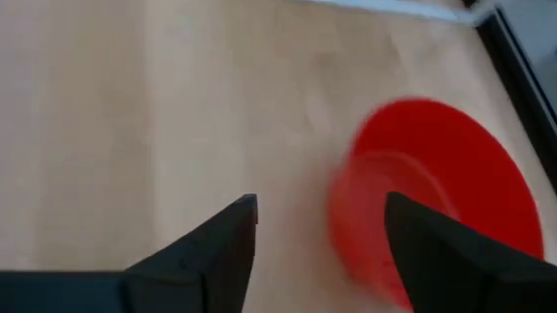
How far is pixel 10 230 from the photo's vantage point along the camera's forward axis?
0.447 ft

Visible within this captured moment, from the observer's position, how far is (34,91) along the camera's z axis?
0.16 meters

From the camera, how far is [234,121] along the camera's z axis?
0.616ft

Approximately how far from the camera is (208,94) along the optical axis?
0.620 ft

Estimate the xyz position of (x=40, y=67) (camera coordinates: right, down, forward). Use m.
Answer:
(-0.121, -0.045, 0.165)

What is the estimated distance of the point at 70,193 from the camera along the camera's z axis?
14.8 centimetres

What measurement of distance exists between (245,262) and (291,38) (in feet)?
0.58

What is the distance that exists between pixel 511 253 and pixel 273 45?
18.9 centimetres

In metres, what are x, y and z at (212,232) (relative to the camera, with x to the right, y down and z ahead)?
(-0.015, 0.018, 0.076)

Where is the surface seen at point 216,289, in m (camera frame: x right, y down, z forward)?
(-0.013, 0.027, 0.067)

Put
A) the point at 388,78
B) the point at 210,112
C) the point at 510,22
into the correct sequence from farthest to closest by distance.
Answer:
1. the point at 510,22
2. the point at 388,78
3. the point at 210,112

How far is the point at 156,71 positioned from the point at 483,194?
0.688 ft

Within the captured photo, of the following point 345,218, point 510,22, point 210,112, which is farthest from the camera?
point 510,22

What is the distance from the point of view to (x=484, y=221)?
0.20 metres

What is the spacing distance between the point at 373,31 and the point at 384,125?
4.48 inches

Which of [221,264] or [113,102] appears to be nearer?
[221,264]

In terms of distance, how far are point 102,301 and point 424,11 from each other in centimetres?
33.1

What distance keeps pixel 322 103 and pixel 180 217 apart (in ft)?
0.37

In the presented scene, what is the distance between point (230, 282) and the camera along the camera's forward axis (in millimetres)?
76

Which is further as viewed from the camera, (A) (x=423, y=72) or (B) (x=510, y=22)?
(B) (x=510, y=22)

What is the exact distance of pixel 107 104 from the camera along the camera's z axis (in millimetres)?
168

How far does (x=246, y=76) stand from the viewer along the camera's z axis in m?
0.20

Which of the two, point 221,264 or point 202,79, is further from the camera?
point 202,79
